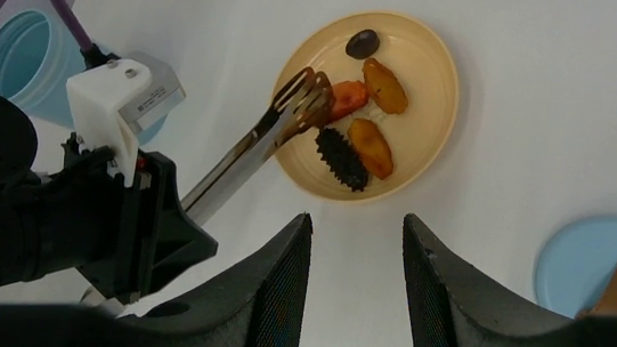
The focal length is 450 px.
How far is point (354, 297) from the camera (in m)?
0.408
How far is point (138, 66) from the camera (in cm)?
25.6
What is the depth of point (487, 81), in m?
0.417
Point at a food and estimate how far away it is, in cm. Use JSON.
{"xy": [366, 137], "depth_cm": 42.5}
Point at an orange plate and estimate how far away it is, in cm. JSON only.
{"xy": [416, 55], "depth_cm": 44.5}
